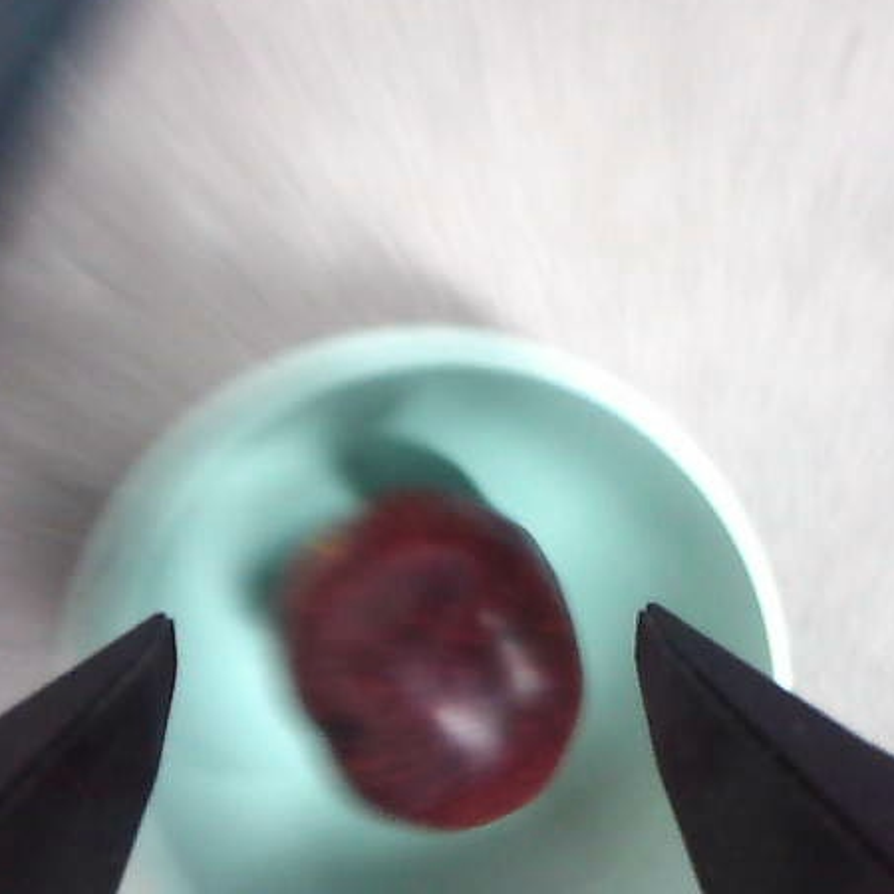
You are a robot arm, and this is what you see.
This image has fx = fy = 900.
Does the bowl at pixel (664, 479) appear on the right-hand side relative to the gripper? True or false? True
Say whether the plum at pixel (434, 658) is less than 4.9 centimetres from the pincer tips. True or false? True
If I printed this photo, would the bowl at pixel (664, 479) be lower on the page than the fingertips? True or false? False
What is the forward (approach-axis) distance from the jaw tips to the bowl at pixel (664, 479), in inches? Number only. 1.6
